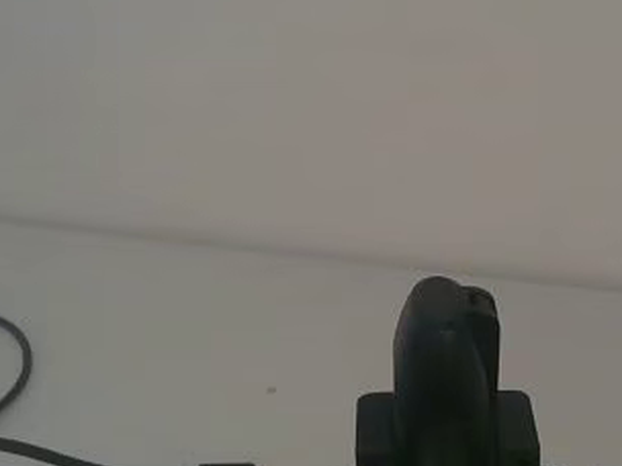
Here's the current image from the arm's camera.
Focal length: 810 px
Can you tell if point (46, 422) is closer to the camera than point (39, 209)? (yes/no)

Yes.

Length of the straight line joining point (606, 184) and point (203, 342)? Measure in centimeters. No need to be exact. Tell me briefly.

Approximately 29cm.

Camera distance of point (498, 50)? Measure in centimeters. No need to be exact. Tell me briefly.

Its depth is about 52cm.

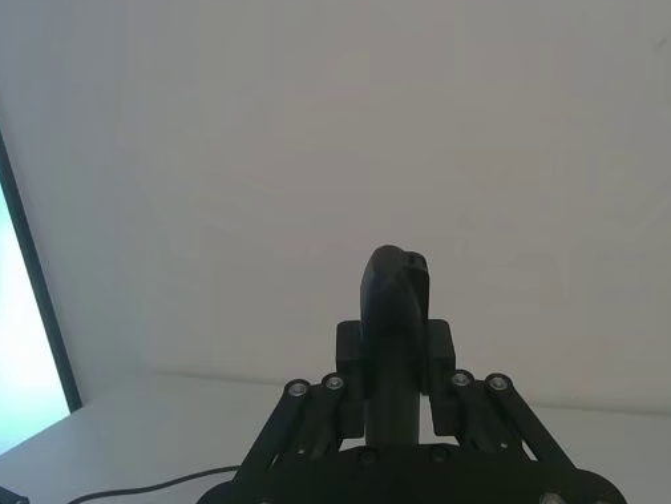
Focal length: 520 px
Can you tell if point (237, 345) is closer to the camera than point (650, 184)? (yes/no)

No.

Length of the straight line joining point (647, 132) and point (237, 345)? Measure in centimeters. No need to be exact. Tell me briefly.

Approximately 56cm.

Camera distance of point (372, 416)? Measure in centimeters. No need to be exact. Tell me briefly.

Its depth is about 16cm.

